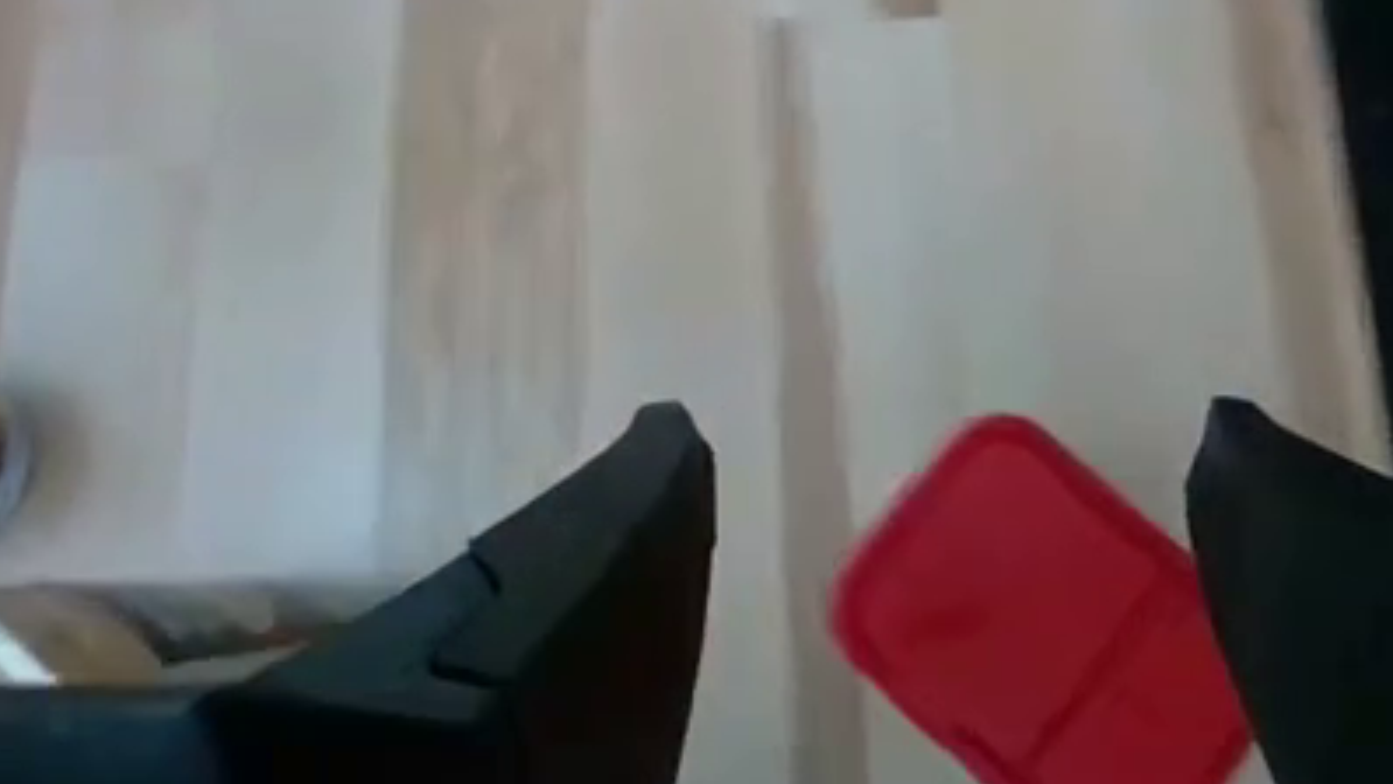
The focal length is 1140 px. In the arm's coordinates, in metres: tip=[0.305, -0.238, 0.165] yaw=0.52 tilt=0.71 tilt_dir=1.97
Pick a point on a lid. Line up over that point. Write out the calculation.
Lid: at (1023, 624)
Where the gripper would land: (822, 595)
Offset right in the image ≈ 0.025 m
Offset up in the image ≈ -0.011 m
Image right, in the arm's axes = (cos(yaw), sin(yaw)) = (cos(0.52), sin(0.52)) = (0.868, 0.497)
Image up, in the arm's axes = (-sin(yaw), cos(yaw)) = (-0.497, 0.868)
Move = offset right · image right + offset up · image up = 0.025 · (0.868, 0.497) + (-0.011) · (-0.497, 0.868) = (0.027, 0.003) m
Target = tip + move = (0.305, -0.238) + (0.027, 0.003) = (0.332, -0.235) m
Distance to move = √(0.027² + 0.003²) = 0.027 m
Lined up to begin with (within 0.02 m)? 0.027 ≥ 0.02, so no
